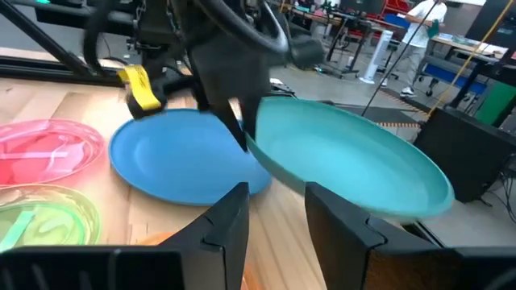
The pink plate at column 51, row 147 should sit in the middle of the final image. Trimming is not allowed, only adding canvas: which side, left or right? Format: JSON
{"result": "left"}
The pink plate at column 51, row 147 should sit in the middle of the final image. Trimming is not allowed, only adding canvas: which side, right or left? Format: JSON
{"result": "left"}
